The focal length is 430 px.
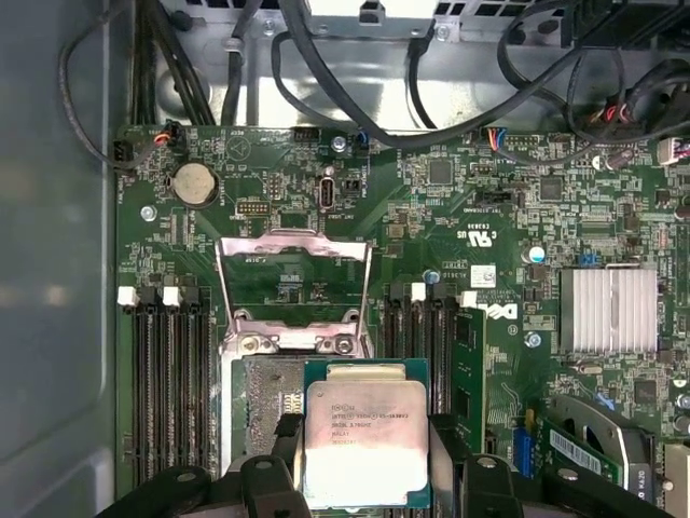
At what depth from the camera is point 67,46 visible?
0.562 ft

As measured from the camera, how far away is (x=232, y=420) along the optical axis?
21.2 centimetres

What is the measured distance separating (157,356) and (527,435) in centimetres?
18.7

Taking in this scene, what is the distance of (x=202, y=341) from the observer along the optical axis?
0.692 ft

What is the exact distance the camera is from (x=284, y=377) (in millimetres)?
212

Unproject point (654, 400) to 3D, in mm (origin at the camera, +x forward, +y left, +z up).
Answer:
(223, -164, -72)

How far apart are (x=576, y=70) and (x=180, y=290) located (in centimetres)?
22.3

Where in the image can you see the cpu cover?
[293,246]

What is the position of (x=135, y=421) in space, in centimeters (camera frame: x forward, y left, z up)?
(20.9, 10.2, -7.7)

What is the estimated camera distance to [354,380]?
6.23 inches

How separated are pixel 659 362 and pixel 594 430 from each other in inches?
3.47

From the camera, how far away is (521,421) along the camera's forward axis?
220 mm

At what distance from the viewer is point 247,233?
0.704 ft

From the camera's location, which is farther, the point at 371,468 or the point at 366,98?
the point at 366,98

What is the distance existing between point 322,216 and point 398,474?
122 millimetres

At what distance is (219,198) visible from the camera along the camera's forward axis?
0.21 meters

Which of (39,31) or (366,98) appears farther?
(366,98)

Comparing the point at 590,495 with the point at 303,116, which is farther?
the point at 303,116
